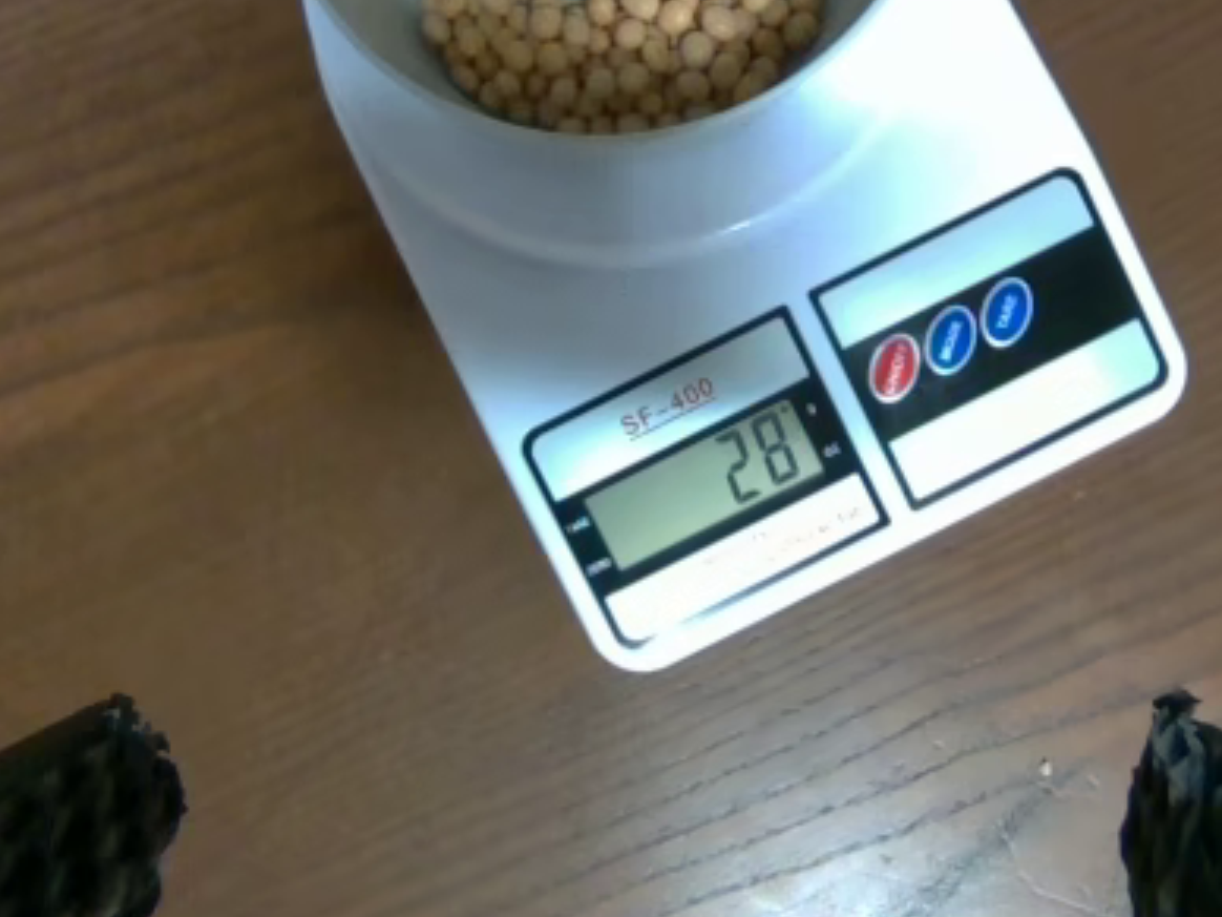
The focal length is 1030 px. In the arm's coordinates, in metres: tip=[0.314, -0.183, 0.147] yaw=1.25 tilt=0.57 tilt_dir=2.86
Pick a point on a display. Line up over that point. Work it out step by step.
Display: at (751, 461)
Going straight down, the gripper lands at: (664, 633)
Error right in the picture ≈ 0.019 m
Error up in the picture ≈ 0.039 m
Picture right, in the arm's axes = (cos(yaw), sin(yaw)) = (cos(1.25), sin(1.25)) = (0.315, 0.949)
Picture up, in the arm's axes = (-sin(yaw), cos(yaw)) = (-0.949, 0.315)
Move = error right × picture right + error up × picture up = 0.019 × (0.315, 0.949) + 0.039 × (-0.949, 0.315) = (-0.031, 0.030) m
Goal = tip + move = (0.314, -0.183) + (-0.031, 0.030) = (0.283, -0.153) m
Length of the move = √((-0.031)² + 0.030²) = 0.043 m
Lined up to begin with (within 0.02 m)? 0.043 ≥ 0.02, so no
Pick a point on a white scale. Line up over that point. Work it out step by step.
White scale: at (779, 389)
Going straight down, the gripper lands at: (664, 633)
Error right in the picture ≈ 0.025 m
Error up in the picture ≈ 0.055 m
Picture right, in the arm's axes = (cos(yaw), sin(yaw)) = (cos(1.25), sin(1.25)) = (0.315, 0.949)
Picture up, in the arm's axes = (-sin(yaw), cos(yaw)) = (-0.949, 0.315)
Move = error right × picture right + error up × picture up = 0.025 × (0.315, 0.949) + 0.055 × (-0.949, 0.315) = (-0.044, 0.041) m
Goal = tip + move = (0.314, -0.183) + (-0.044, 0.041) = (0.270, -0.142) m
Length of the move = √((-0.044)² + 0.041²) = 0.060 m
Lined up to begin with (within 0.02 m)? 0.060 ≥ 0.02, so no
